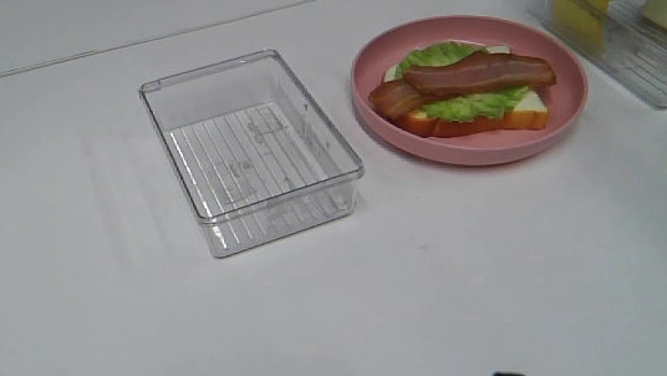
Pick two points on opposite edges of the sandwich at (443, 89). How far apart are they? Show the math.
Physical size: about 14.1 cm
Opposite edges: (375, 89), (535, 89)
Size in pixels = 535 - 375 = 160 px
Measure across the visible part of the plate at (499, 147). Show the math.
Physical size: about 20.3 cm
Opposite edges: (352, 90), (586, 90)
Size in pixels = 586 - 352 = 234 px
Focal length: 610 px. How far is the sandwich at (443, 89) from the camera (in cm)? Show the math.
Depth = focal length * physical size / size in pixels = 610 * 14.1 / 160 = 53.8 cm
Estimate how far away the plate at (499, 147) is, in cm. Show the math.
Depth = focal length * physical size / size in pixels = 610 * 20.3 / 234 = 52.9 cm
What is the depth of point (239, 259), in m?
0.472
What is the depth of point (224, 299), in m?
0.447
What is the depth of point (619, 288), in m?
0.438
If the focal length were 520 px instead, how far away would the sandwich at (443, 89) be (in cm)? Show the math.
Depth = focal length * physical size / size in pixels = 520 * 14.1 / 160 = 45.8 cm
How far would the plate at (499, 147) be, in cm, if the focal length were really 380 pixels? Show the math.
Depth = focal length * physical size / size in pixels = 380 * 20.3 / 234 = 33.0 cm
